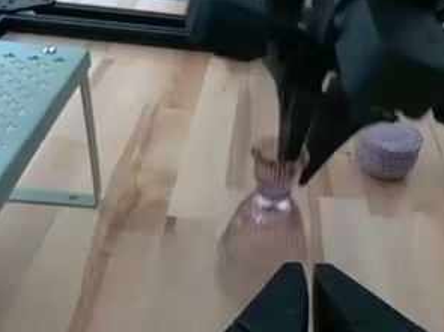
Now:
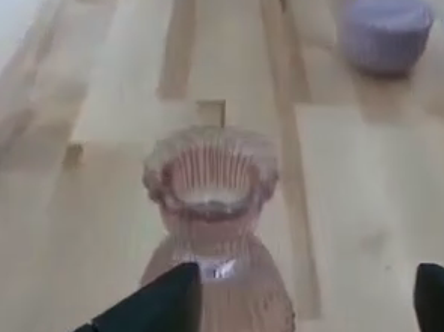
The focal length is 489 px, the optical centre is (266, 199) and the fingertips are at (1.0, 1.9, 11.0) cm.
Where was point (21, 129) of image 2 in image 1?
[135, 204]
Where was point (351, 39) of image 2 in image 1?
[364, 154]
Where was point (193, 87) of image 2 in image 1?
[249, 180]
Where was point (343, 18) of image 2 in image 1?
[359, 139]
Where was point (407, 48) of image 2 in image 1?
[403, 163]
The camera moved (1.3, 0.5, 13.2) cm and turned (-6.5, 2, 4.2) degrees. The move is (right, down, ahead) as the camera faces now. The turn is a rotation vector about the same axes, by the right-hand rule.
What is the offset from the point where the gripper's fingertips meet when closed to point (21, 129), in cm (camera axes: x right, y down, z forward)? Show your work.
Match in image 1: (135, 204)
Lens distortion: small
Corrected for the turn = (135, 204) rotated by (6.5, -2, -4.2) degrees = (115, 159)
Shift in x = 115 - 21 = 94 px
Pixels from centre = 115 - 266 = -151 px
Depth = (focal length × move right - pixels from centre × move ahead) / shift = (489 × 1.3 - (-151) × 13.2) / 94 = (635.7 - (-1993.2)) / 94 = 2628.9 / 94 = 28.0 cm
Right of the camera = (x - centre x) × depth / focal length = (21 - 266) × 28.0 / 489 = -14.0 cm
Down from the camera = (y - centre y) × depth / focal length = (129 - 199) × 28.0 / 489 = -4.0 cm
Offset = (right, down, depth) - fingertips = (-14.0, -4.0, 28.0) - (1.0, 1.9, 11.0) = (-15.0, -5.9, 17.0) cm
Would closing now pinch that exact spot? no
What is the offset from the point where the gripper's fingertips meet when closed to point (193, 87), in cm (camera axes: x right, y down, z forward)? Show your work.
Match in image 1: (249, 180)
Lens distortion: small
Corrected for the turn = (249, 180) rotated by (6.5, -2, -4.2) degrees = (228, 126)
Shift in y = 126 - 87 = 39 px
Pixels from centre = 126 - 199 = -73 px
Depth = (focal length × move down - pixels from centre × move ahead) / shift = (489 × 0.5 - (-73) × 13.2) / 39 = (244.5 - (-963.6)) / 39 = 1208.1 / 39 = 31.0 cm
Right of the camera = (x - centre x) × depth / focal length = (193 - 266) × 31.0 / 489 = -4.6 cm
Down from the camera = (y - centre y) × depth / focal length = (87 - 199) × 31.0 / 489 = -7.1 cm
Offset = (right, down, depth) - fingertips = (-4.6, -7.1, 31.0) - (1.0, 1.9, 11.0) = (-5.6, -9.0, 20.0) cm
Would closing now pinch that exact spot? no
